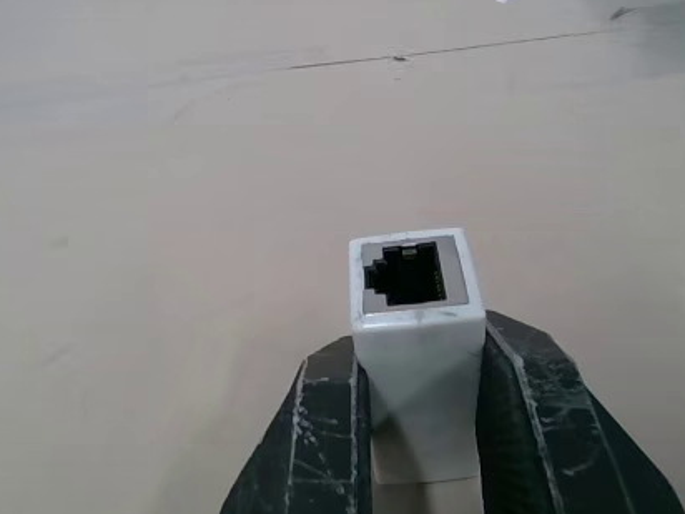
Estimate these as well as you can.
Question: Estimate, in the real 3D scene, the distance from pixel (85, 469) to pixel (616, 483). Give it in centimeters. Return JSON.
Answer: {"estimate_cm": 8.7}

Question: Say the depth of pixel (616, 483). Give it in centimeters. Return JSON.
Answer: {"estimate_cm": 6.0}

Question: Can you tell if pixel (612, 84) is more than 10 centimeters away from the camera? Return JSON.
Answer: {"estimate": true}

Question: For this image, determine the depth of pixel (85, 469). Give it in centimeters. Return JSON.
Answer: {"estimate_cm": 11.0}

